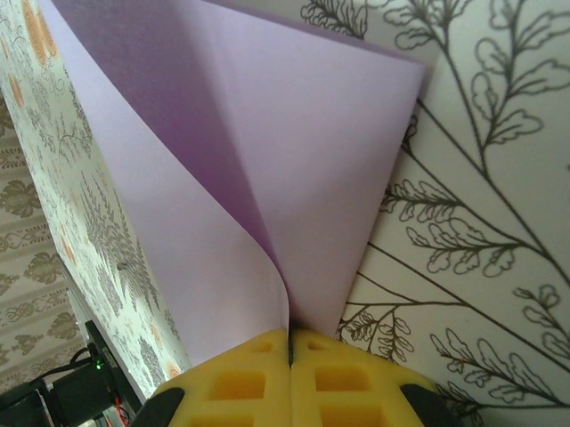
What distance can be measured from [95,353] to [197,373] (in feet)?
1.67

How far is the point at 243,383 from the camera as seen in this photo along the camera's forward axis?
2.81 inches

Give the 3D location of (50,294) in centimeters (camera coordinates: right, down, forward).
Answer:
(-46.6, 16.0, 67.4)

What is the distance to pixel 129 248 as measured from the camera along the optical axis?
0.669 ft

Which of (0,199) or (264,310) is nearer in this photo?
(264,310)

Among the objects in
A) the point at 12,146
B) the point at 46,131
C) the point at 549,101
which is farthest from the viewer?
the point at 12,146

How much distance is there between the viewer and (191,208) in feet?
0.32

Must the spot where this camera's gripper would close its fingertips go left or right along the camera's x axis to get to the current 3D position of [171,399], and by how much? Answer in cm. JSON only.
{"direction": "left", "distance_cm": 2.1}

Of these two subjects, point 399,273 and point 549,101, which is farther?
point 399,273

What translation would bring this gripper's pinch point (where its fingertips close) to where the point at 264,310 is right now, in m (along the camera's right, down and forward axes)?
(-0.007, -0.009, 0.001)

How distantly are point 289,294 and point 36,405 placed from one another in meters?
0.45

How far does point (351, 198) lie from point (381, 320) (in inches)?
1.01

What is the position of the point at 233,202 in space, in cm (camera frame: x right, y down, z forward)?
(-1.3, -0.3, 8.7)

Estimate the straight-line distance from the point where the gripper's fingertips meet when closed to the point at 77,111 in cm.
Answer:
19.0

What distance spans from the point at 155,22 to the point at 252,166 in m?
0.04

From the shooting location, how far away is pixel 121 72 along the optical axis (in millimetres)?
91

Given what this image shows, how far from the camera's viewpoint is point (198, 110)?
83mm

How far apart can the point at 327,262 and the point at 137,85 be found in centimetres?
6.7

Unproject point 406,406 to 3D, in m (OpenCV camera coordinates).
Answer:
(0.019, 0.032, 0.056)

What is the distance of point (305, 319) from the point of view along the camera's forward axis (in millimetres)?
85

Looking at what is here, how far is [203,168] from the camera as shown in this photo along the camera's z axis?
89mm

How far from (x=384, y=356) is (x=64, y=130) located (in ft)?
0.87

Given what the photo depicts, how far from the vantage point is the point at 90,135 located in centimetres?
19.4

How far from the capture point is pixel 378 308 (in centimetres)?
6.8

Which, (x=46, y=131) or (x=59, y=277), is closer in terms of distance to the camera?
(x=46, y=131)

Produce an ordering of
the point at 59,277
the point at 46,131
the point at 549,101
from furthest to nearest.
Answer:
the point at 59,277, the point at 46,131, the point at 549,101

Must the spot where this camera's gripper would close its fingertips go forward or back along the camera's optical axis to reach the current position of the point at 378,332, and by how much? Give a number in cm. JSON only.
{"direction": "back", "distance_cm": 2.3}
